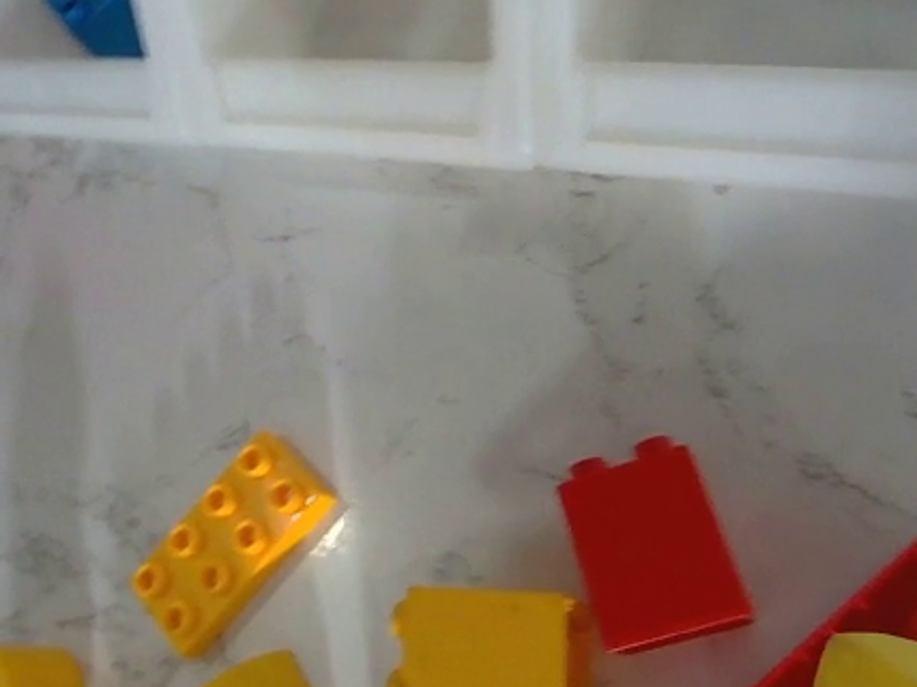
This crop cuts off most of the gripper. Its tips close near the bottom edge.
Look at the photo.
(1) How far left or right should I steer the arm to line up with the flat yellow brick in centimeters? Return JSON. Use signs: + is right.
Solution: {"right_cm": -5.1}
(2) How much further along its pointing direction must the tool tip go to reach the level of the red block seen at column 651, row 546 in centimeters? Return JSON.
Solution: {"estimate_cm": 8.1}
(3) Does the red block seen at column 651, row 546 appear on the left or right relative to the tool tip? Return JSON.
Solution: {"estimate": "right"}
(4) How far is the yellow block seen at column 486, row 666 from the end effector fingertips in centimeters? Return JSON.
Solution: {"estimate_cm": 10.4}
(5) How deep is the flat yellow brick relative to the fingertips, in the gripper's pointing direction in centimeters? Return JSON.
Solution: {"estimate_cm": 13.3}
